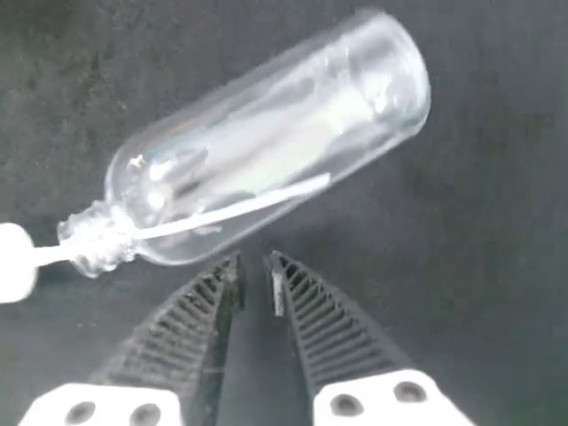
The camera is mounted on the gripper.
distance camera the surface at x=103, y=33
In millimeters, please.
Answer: about 147mm
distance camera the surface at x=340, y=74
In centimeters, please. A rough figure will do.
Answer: about 15cm
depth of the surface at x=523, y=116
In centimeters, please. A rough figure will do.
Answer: about 17cm
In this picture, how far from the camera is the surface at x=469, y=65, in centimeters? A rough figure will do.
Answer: about 16cm
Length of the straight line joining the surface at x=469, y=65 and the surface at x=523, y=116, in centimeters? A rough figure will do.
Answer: about 3cm
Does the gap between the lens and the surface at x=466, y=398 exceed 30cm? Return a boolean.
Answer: false
